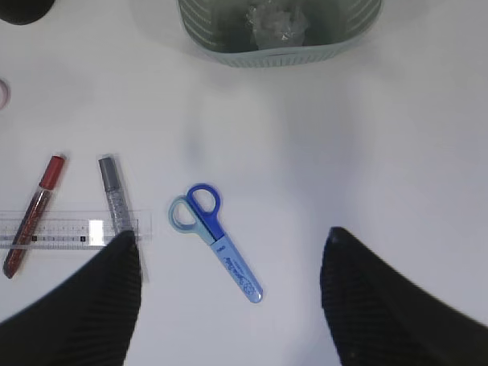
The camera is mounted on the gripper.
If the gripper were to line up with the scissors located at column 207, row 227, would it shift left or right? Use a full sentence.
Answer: To line up with the scissors located at column 207, row 227, the gripper must shift left.
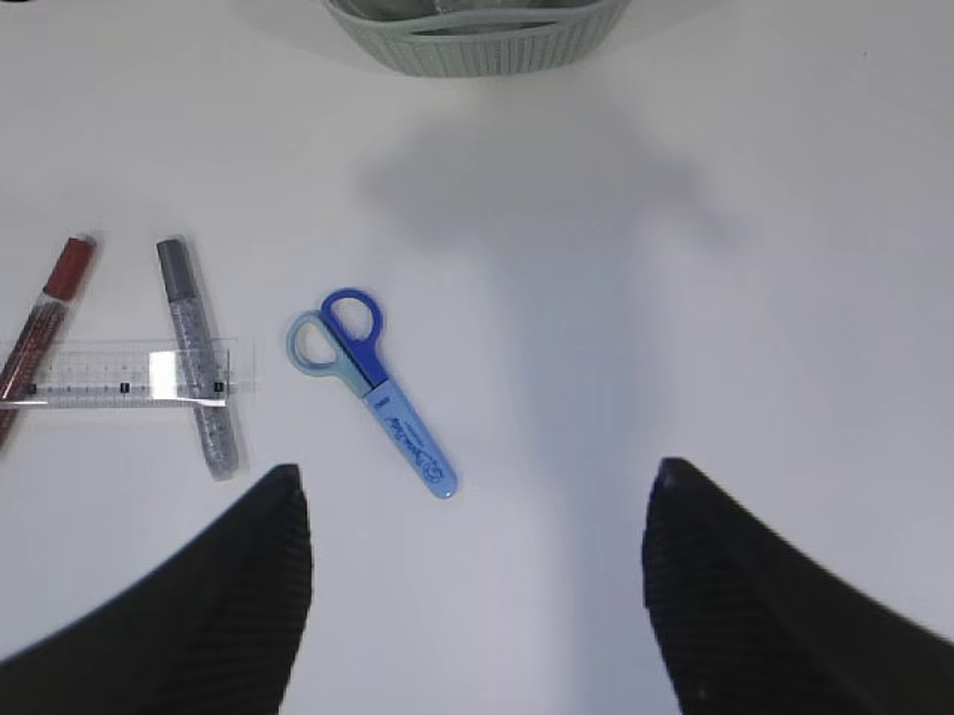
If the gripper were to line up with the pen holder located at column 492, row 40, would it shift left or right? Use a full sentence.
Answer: To line up with the pen holder, the gripper must shift right.
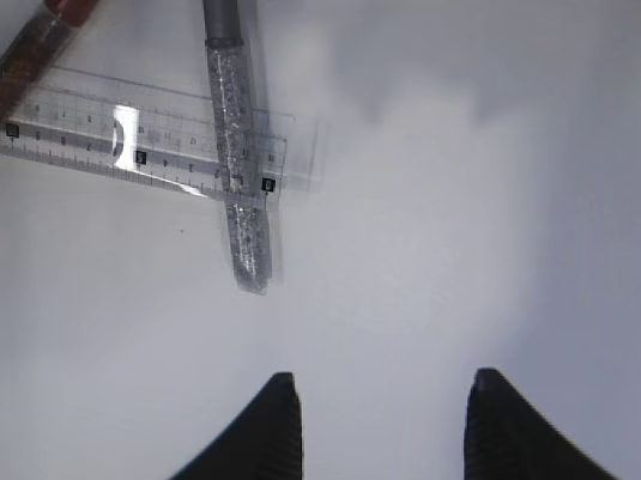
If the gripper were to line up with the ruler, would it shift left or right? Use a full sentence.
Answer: To line up with the ruler, the gripper must shift left.
